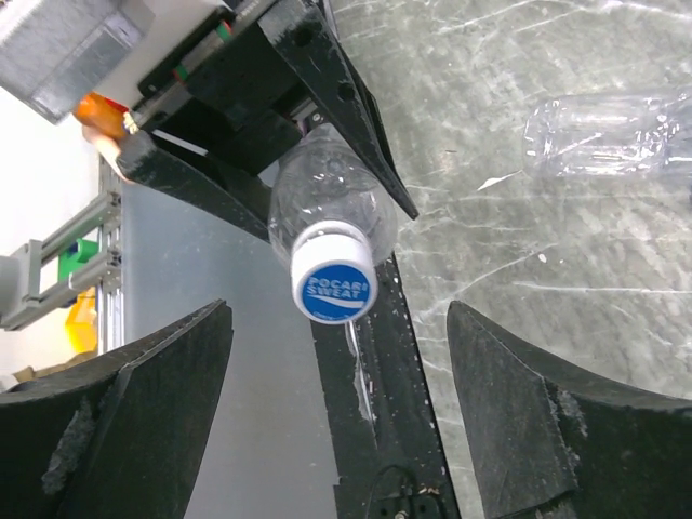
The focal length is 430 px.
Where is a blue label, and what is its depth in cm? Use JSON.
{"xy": [337, 291], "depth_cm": 14.7}
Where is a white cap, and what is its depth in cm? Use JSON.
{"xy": [332, 269], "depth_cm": 14.3}
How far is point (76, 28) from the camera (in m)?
0.116
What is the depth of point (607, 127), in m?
0.355
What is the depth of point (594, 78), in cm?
36.9
